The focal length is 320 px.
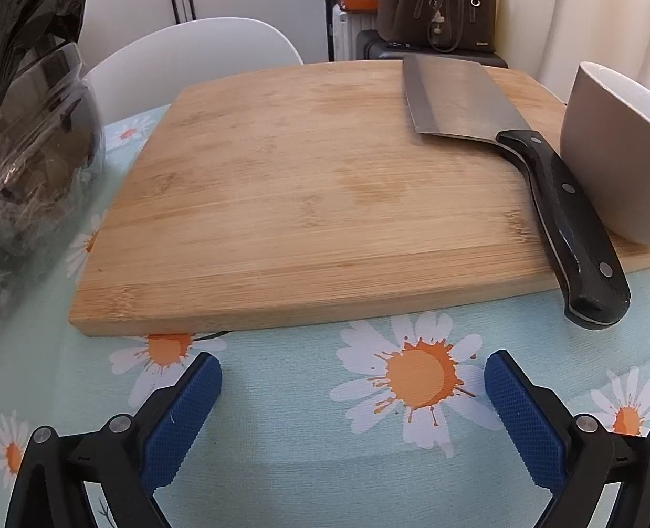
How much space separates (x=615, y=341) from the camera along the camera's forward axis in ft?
0.338

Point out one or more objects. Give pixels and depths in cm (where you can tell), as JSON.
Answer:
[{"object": "black bag", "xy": [8, 22]}, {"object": "wooden board", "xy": [296, 190], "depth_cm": 15.0}, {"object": "clear bowl", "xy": [18, 180]}, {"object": "desk", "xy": [296, 442], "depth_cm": 10.0}, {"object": "clear bin", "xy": [34, 138]}]

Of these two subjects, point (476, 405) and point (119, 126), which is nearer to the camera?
point (476, 405)

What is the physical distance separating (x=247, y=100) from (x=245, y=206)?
124mm

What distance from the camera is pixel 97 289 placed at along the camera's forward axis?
0.413 feet

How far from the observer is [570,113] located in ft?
0.376

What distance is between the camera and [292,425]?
0.104 m

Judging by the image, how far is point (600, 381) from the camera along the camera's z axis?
95 mm

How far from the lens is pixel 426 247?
0.410 ft

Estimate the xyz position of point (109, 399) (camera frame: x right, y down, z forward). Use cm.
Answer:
(-9.6, 5.9, 11.0)

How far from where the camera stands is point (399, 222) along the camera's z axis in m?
0.133

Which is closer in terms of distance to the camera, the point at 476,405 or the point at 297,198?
the point at 476,405

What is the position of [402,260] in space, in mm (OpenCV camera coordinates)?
(30, -1, 123)

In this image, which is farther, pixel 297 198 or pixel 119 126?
pixel 119 126

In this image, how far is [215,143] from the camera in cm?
18.5

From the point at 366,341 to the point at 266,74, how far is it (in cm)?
24.8

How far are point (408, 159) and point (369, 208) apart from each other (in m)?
0.042

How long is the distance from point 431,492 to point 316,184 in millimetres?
139
